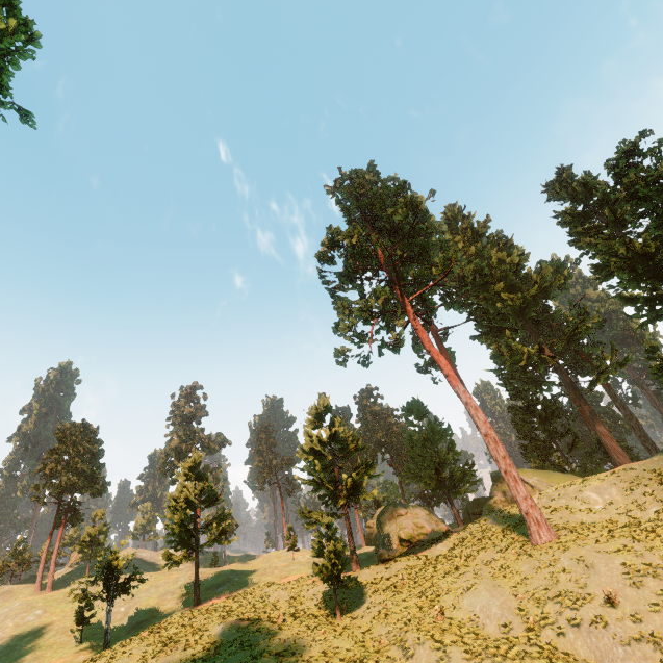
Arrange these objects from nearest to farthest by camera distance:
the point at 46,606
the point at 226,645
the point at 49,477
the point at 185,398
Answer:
the point at 226,645
the point at 46,606
the point at 49,477
the point at 185,398

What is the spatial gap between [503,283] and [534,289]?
15.0ft

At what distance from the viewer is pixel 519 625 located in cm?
1757

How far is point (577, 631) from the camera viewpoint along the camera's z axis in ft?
52.1

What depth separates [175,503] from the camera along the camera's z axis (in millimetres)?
33781

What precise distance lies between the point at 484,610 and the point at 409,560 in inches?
403

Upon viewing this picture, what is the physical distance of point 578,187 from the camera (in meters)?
48.5

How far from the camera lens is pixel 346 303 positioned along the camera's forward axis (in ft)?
111

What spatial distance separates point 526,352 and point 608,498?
18.4 meters

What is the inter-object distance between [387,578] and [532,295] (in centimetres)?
4226

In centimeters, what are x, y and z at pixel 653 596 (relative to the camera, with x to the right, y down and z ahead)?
(1572, 1294, 1636)

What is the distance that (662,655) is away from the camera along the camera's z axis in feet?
46.2

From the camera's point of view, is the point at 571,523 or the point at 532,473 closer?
the point at 571,523

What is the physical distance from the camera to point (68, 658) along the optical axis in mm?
26865

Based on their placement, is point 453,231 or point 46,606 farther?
point 453,231

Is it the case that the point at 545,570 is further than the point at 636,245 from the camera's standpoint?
No

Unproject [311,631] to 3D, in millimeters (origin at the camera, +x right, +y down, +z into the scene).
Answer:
(-1250, 18818, 21016)

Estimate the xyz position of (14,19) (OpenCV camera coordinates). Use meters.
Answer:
(-10.66, -10.50, 11.12)

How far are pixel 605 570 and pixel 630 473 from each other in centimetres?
1329

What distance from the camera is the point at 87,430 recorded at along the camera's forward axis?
58137 mm

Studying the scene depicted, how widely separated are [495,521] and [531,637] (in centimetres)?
1374

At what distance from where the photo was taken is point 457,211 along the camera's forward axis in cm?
6278

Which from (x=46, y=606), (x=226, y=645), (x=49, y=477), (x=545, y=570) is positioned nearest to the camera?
(x=545, y=570)
